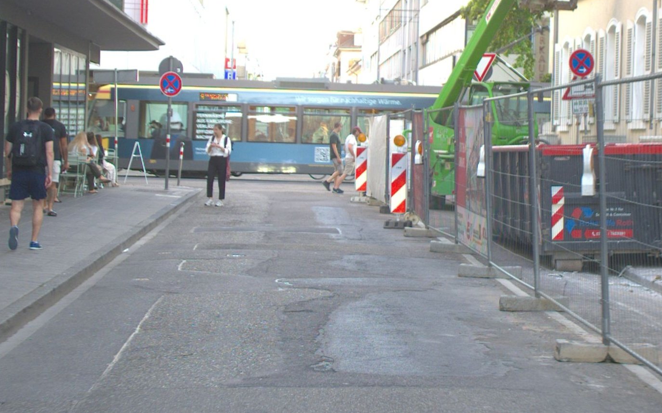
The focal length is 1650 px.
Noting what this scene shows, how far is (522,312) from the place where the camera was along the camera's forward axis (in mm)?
14990

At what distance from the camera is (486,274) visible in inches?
731

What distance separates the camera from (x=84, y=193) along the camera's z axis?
3331 cm

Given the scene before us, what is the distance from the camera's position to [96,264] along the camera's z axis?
1816cm

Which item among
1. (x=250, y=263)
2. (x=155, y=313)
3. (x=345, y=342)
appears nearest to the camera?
(x=345, y=342)

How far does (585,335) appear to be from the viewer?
43.9 feet

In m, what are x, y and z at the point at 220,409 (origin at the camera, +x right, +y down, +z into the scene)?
(-0.62, 1.14, 9.37)

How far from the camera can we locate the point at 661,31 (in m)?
32.2

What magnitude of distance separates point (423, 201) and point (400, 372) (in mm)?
17257

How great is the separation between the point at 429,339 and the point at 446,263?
7556mm

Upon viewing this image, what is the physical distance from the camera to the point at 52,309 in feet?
47.7

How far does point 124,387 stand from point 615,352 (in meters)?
3.49

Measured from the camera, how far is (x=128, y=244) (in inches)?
845

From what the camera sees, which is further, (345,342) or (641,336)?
(641,336)

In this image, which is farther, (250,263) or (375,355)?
(250,263)

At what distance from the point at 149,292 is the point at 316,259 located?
423cm

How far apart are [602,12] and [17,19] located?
15.2m

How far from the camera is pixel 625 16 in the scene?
35.1 m

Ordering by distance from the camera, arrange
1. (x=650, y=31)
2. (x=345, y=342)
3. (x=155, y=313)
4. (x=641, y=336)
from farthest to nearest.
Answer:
(x=650, y=31), (x=155, y=313), (x=641, y=336), (x=345, y=342)

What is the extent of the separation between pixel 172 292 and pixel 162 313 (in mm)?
2130

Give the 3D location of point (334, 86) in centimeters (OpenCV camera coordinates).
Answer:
(10, -397, 5461)

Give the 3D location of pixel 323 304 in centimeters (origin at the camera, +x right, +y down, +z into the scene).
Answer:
(-7, 88, 1494)

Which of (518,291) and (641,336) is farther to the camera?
(518,291)
